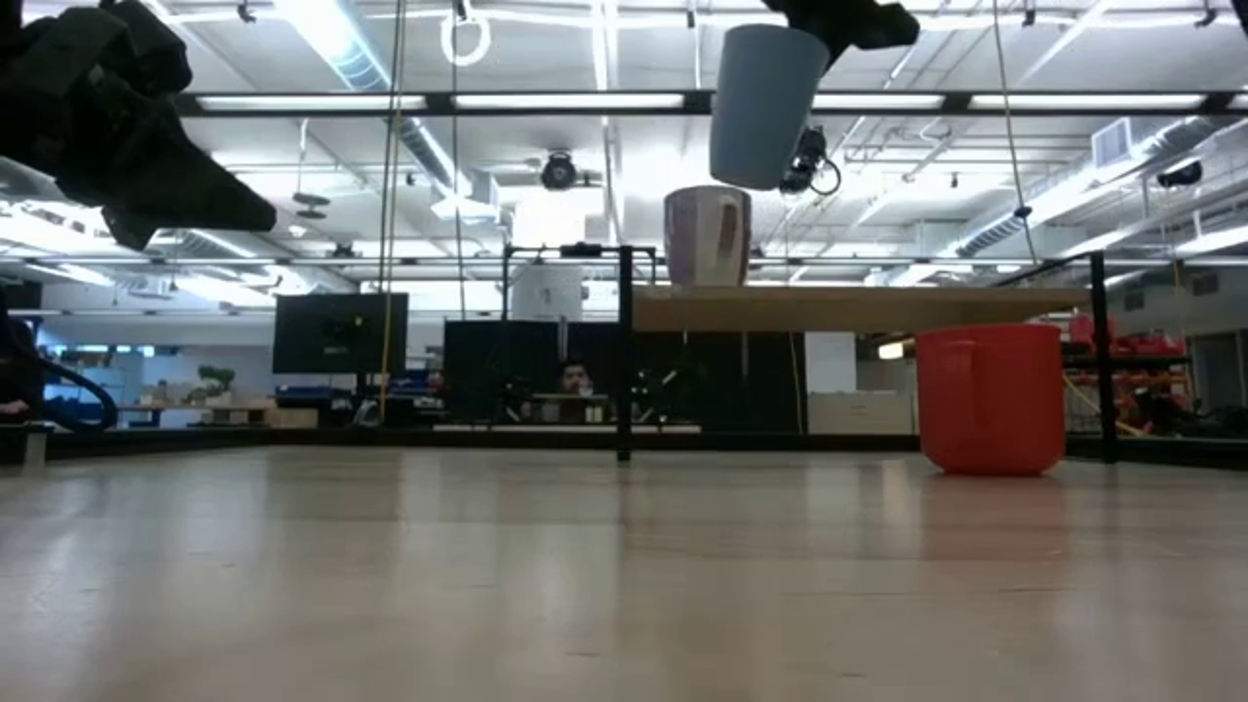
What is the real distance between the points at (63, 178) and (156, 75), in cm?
8.5
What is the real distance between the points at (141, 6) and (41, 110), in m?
0.128
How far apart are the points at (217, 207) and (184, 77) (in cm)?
11.0
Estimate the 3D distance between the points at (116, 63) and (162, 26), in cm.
3.6
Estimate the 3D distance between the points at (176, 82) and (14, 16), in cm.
8.4
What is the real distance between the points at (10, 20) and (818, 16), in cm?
51.7
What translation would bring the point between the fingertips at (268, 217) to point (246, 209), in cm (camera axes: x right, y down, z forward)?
-0.4, -0.1, -1.6
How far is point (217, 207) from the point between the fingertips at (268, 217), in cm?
3.0
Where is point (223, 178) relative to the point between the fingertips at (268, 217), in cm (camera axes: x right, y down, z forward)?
-1.4, -1.8, -2.3
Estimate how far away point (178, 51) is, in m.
0.388
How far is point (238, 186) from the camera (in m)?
0.378
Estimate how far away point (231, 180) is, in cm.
37.6
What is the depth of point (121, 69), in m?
0.362
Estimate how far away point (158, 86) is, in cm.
39.9
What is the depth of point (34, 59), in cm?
27.9
